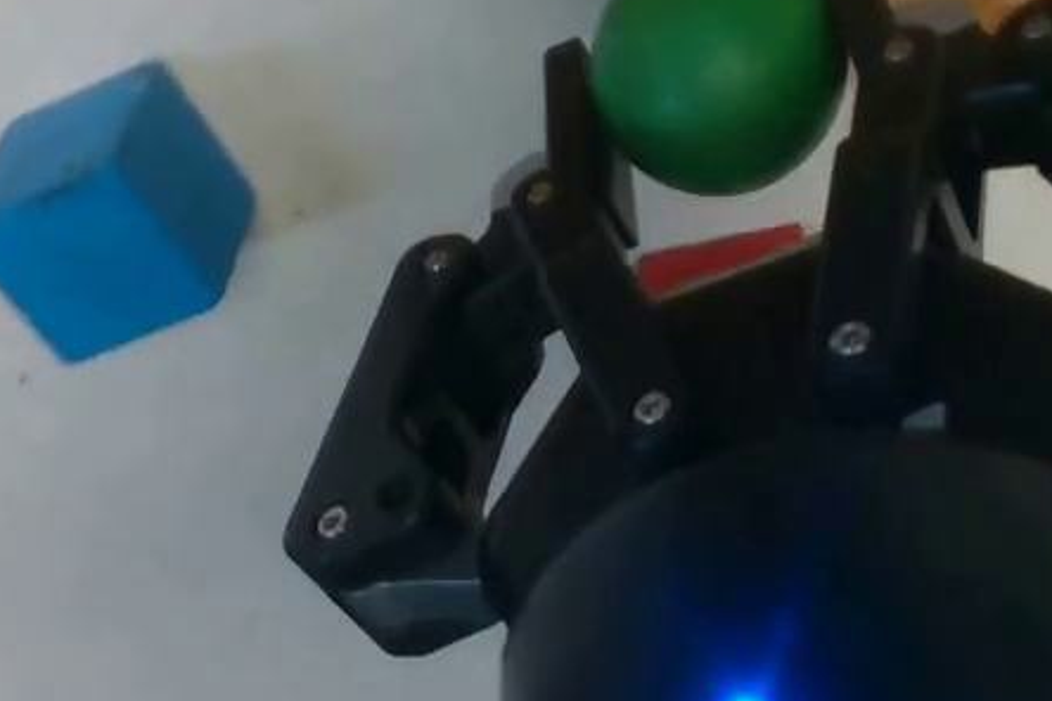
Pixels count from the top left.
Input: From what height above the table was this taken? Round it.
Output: approx. 0.33 m
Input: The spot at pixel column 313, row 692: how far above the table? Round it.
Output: approx. 0.00 m
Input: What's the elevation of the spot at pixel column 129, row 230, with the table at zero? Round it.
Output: approx. 0.05 m
